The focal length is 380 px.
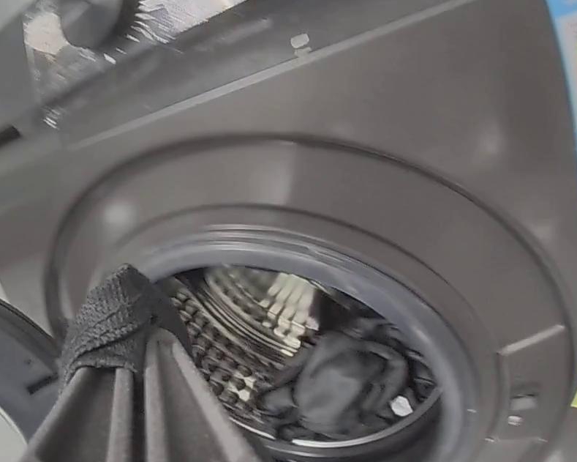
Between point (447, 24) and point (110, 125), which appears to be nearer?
point (447, 24)

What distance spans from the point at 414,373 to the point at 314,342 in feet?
0.445

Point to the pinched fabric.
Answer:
[117, 317]

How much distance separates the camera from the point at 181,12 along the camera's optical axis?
0.179m

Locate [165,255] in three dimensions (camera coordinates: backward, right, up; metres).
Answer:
(-0.276, -0.088, -0.020)

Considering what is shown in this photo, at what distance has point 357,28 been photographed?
17.4cm

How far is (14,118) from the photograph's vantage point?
0.240m

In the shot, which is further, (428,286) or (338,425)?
(338,425)

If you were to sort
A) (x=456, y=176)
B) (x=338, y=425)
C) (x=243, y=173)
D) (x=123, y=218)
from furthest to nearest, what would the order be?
1. (x=338, y=425)
2. (x=123, y=218)
3. (x=243, y=173)
4. (x=456, y=176)

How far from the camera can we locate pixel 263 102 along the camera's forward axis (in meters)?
0.203

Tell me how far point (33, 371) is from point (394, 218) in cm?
34.6

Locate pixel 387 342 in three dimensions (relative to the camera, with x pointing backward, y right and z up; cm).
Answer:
(-49.5, 12.4, -13.5)

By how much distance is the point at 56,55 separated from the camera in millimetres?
209

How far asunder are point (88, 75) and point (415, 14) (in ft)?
0.639

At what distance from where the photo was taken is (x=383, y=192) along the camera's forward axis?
0.720ft

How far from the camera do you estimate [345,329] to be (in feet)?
1.896

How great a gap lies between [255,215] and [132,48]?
0.131 m

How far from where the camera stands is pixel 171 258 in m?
0.274
